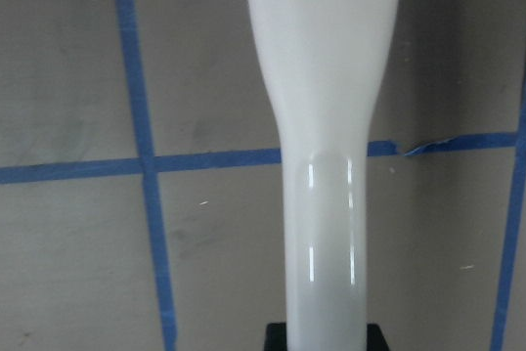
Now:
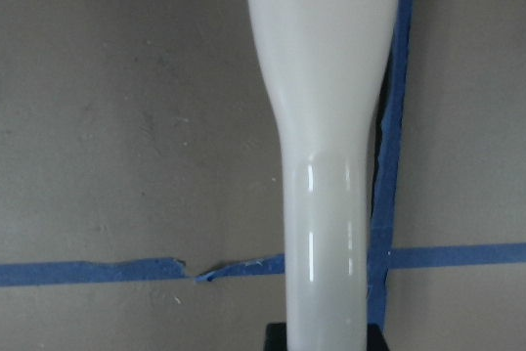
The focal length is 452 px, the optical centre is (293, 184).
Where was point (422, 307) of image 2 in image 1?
out of view
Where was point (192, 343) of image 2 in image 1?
[397, 202]
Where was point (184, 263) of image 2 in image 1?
[398, 143]
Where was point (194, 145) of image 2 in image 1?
[411, 60]
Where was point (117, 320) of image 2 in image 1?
hidden
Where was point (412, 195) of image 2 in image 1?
out of view
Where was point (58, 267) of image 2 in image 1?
hidden
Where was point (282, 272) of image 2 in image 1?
[459, 148]
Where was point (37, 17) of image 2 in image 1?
out of view
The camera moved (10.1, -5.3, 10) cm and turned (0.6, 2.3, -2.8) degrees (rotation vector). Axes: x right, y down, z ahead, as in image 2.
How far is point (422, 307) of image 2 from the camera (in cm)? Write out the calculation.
Same point in image 1: out of view, so can't triangulate
Depth ≈ 20.8 cm
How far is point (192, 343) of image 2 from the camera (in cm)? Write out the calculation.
Same point in image 1: (397, 202)
Lens distortion: small
With the camera's turn undone = (397, 202) rotated by (-0.6, -2.3, 2.8) degrees = (377, 211)
Parallax in x = 377 - 192 = 185 px
Pixels from centre = 377 - 293 = 84 px
Depth = (focal length × move right - pixels from centre × move ahead) / parallax = (452 × 10.1 - 84 × 10) / 185 = (4565.2 - 840) / 185 = 3725.2 / 185 = 20.1 cm
